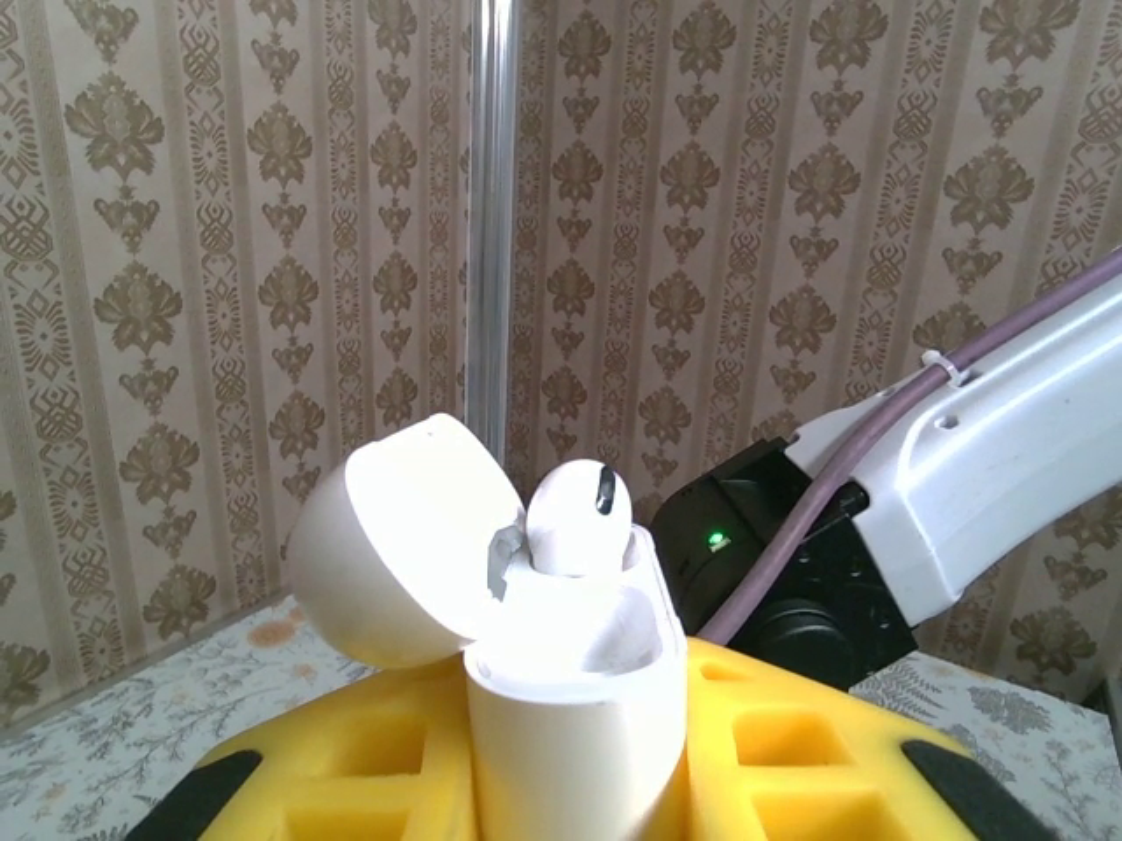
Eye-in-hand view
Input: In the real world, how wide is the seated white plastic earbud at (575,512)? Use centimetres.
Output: Around 1.3 cm
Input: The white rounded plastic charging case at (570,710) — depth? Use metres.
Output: Around 0.055 m
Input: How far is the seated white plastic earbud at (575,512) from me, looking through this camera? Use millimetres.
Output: Around 80 mm
